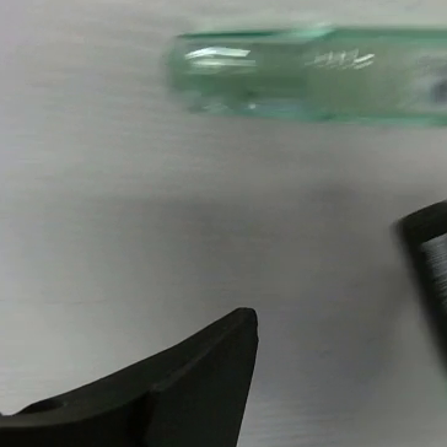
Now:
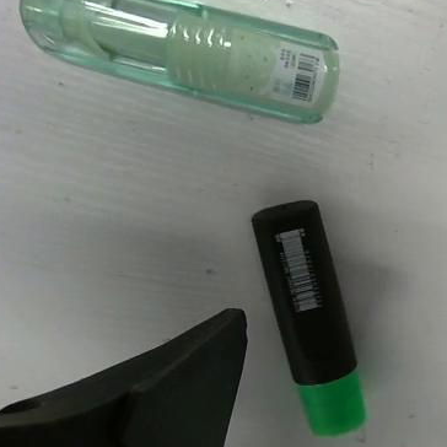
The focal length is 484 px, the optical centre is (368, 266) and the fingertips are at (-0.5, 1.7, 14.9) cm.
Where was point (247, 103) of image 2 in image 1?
[386, 119]
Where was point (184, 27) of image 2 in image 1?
[320, 56]
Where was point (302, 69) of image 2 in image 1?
[442, 74]
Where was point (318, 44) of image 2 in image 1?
out of view
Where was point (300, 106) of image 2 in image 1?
[441, 111]
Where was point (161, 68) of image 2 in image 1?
[299, 101]
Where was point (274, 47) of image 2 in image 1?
[411, 57]
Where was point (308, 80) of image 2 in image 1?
out of view
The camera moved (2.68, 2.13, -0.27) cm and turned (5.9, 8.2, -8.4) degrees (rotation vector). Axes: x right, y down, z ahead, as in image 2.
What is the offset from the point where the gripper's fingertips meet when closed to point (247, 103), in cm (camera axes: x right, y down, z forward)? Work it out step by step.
Same point in image 1: (386, 119)
Lens distortion: small
With the camera's turn undone = (386, 119) rotated by (-5.9, -8.2, 8.4) degrees = (334, 171)
Disparity in x = 334 - 247 = 87 px
Pixels from centre = 334 - 368 = -34 px
Depth = (focal length * move right - pixels from centre * move ahead) / disparity = (484 * 2.68 - (-34) * (-0.27)) / 87 = (1297.12 - 9.18) / 87 = 1287.94 / 87 = 14.8 cm
Right of the camera = (x - centre x) * depth / focal length = (247 - 368) * 14.8 / 484 = -3.7 cm
Down from the camera = (y - centre y) * depth / focal length = (103 - 266) * 14.8 / 484 = -5.0 cm
From the fingertips = (right, down, depth) - fingertips = (-3.7, -5.0, 14.8) - (-0.5, 1.7, 14.9) = (-3.2, -6.7, -0.1) cm
Between the fingers? no
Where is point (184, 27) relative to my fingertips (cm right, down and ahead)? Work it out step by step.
Same point in image 1: (320, 56)
Lens distortion: small
With the camera's turn undone = (320, 56) rotated by (-5.9, -8.2, 8.4) degrees = (279, 100)
Disparity in x = 279 - 184 = 95 px
Pixels from centre = 279 - 368 = -89 px
Depth = (focal length * move right - pixels from centre * move ahead) / disparity = (484 * 2.68 - (-89) * (-0.27)) / 95 = (1297.12 - 24.03) / 95 = 1273.09 / 95 = 13.4 cm
Right of the camera = (x - centre x) * depth / focal length = (184 - 368) * 13.4 / 484 = -5.1 cm
Down from the camera = (y - centre y) * depth / focal length = (27 - 266) * 13.4 / 484 = -6.6 cm
From the fingertips = (right, down, depth) - fingertips = (-5.1, -6.6, 13.4) - (-0.5, 1.7, 14.9) = (-4.6, -8.3, -1.5) cm
Between the fingers? no
